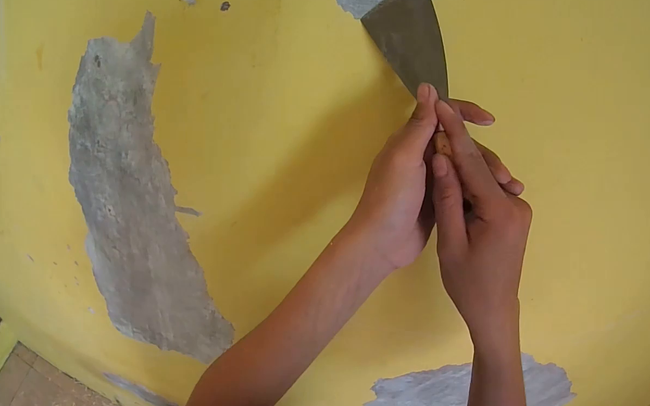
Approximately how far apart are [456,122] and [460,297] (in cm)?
12.0

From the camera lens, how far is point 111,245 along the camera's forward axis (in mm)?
454

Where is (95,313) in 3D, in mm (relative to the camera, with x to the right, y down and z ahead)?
(-541, 251, 617)

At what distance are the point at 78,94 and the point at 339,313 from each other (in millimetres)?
380

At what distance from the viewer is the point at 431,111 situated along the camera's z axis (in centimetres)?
21.5

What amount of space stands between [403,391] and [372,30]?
611 millimetres

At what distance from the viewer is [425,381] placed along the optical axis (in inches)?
21.01

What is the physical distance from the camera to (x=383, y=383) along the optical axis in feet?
1.829

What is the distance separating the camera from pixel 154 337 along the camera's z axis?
1.967 ft

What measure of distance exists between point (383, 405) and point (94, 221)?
663mm

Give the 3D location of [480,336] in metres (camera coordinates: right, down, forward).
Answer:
(0.119, 0.098, 0.218)

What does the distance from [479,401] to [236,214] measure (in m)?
0.328

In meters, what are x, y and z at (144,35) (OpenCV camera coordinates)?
(-0.172, -0.169, 0.261)

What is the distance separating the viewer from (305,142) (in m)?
0.317

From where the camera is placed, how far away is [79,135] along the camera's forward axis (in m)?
0.340

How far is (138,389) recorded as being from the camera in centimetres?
86.0

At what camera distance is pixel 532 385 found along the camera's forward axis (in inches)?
19.84
